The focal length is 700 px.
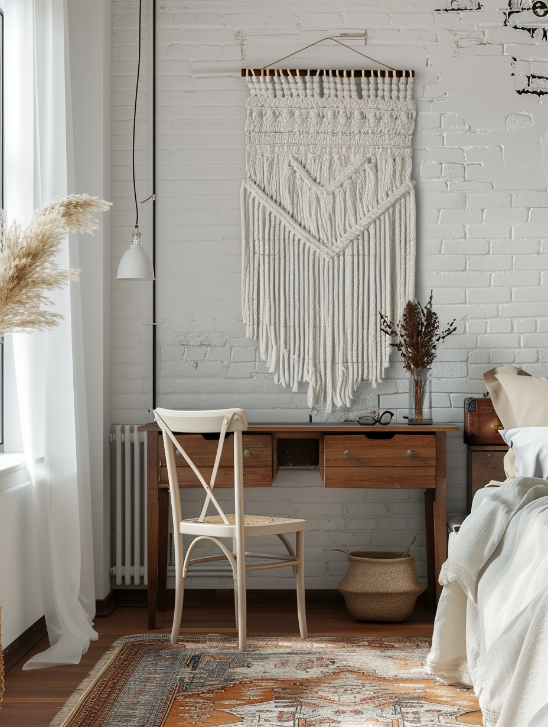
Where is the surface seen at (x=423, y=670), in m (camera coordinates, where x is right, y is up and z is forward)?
(0.51, -1.04, 2.40)

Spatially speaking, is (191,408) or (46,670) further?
(191,408)

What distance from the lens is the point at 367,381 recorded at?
3.32m

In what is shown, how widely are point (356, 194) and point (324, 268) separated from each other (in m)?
0.38

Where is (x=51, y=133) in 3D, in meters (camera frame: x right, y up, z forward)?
(-0.83, 0.86, 2.63)

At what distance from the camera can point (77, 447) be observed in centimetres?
267

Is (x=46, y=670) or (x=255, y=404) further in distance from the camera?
(x=255, y=404)

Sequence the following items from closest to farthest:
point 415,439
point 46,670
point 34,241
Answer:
point 34,241, point 46,670, point 415,439

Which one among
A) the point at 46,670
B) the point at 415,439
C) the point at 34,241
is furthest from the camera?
the point at 415,439

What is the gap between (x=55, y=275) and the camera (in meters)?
1.53

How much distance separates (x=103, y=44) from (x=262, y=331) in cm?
148

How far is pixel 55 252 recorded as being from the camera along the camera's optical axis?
155cm

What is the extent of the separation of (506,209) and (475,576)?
1.92 metres

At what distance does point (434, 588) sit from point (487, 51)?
249cm

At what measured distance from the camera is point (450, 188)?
131 inches

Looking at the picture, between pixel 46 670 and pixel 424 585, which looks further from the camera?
pixel 424 585

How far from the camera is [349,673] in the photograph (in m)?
2.36

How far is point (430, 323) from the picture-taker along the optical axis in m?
3.10

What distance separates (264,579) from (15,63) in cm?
240

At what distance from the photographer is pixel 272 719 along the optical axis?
2035 mm

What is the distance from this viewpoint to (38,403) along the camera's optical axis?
8.45 ft

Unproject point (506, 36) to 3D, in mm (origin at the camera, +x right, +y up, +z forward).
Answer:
(1097, 1542, 3318)

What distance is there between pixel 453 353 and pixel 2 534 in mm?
2089
